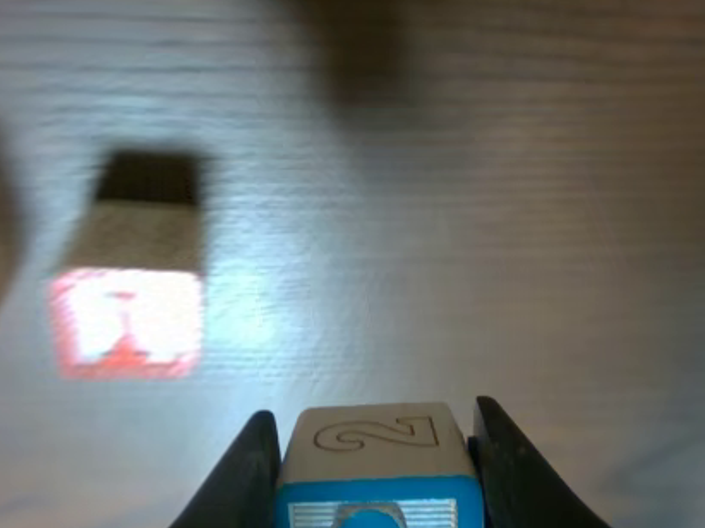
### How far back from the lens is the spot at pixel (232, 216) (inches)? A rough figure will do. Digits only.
6

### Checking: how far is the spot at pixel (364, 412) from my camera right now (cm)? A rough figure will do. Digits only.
9

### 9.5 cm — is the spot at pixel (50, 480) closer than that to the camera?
no

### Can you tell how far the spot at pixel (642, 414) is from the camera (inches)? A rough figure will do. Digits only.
9

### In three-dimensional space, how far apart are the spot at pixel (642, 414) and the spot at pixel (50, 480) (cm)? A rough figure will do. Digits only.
23

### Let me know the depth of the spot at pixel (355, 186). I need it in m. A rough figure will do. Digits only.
0.15

